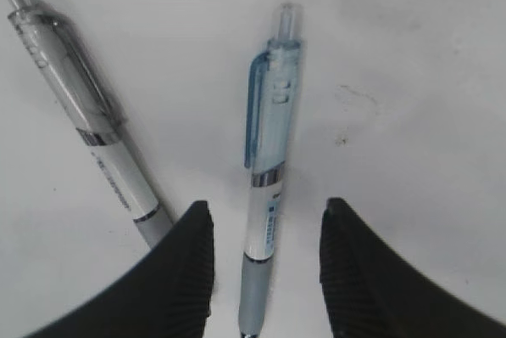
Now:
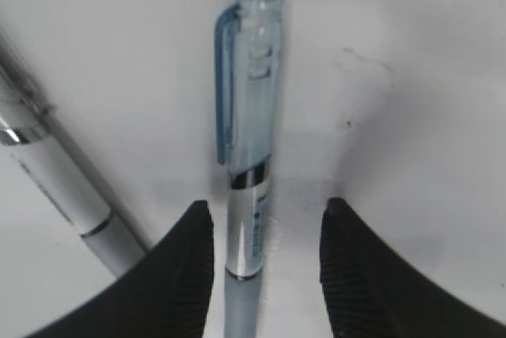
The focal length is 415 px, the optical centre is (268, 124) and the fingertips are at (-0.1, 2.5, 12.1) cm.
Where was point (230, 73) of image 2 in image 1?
[259, 99]
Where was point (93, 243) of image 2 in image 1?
[143, 227]
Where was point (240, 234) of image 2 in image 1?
[257, 224]
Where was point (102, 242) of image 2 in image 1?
[150, 227]
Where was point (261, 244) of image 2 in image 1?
[274, 233]
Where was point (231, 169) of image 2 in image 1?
[254, 171]
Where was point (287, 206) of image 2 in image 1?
[296, 205]
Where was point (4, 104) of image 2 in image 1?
[91, 114]
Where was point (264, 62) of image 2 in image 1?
[284, 92]
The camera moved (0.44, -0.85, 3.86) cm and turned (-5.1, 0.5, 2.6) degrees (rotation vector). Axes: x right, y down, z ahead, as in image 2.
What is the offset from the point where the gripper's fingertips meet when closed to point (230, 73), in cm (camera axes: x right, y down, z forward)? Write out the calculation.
In image 1: (259, 99)
Lens distortion: small
Corrected for the turn = (259, 99) rotated by (5.1, -0.5, -2.6) degrees = (253, 62)
Shift in x = 253 - 230 = 23 px
Pixels from centre = 253 - 268 = -15 px
Depth = (focal length * move right - pixels from centre * move ahead) / shift = (415 * 0.44 - (-15) * 3.86) / 23 = (182.6 - (-57.9)) / 23 = 240.5 / 23 = 10.5 cm
Right of the camera = (x - centre x) * depth / focal length = (230 - 268) * 10.5 / 415 = -1.0 cm
Down from the camera = (y - centre y) * depth / focal length = (73 - 124) * 10.5 / 415 = -1.3 cm
Offset = (right, down, depth) - fingertips = (-1.0, -1.3, 10.5) - (-0.1, 2.5, 12.1) = (-0.9, -3.8, -1.6) cm
Between the fingers? no
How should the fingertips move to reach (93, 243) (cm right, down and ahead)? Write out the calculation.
In image 1: (143, 227)
Lens distortion: small
Corrected for the turn = (143, 227) rotated by (5.1, -0.5, -2.6) degrees = (145, 194)
Shift in x = 145 - 93 = 52 px
Pixels from centre = 145 - 268 = -123 px
Depth = (focal length * move right - pixels from centre * move ahead) / shift = (415 * 0.44 - (-123) * 3.86) / 52 = (182.6 - (-474.78)) / 52 = 657.38 / 52 = 12.6 cm
Right of the camera = (x - centre x) * depth / focal length = (93 - 268) * 12.6 / 415 = -5.3 cm
Down from the camera = (y - centre y) * depth / focal length = (243 - 124) * 12.6 / 415 = 3.6 cm
Offset = (right, down, depth) - fingertips = (-5.3, 3.6, 12.6) - (-0.1, 2.5, 12.1) = (-5.2, 1.1, 0.5) cm
Between the fingers? no
